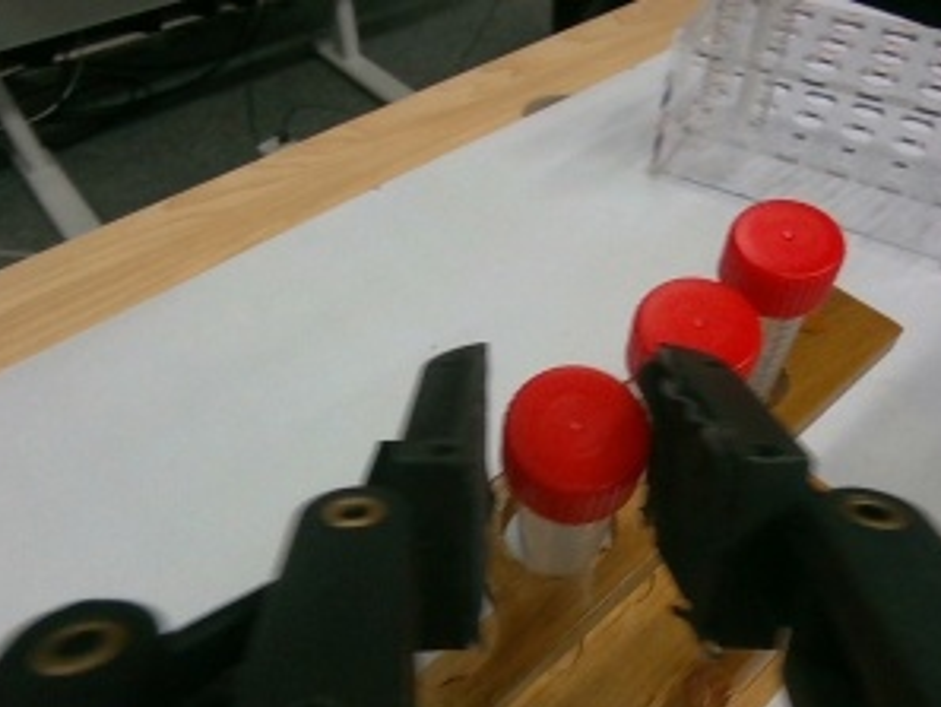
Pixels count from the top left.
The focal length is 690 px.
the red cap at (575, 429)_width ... 2 cm.
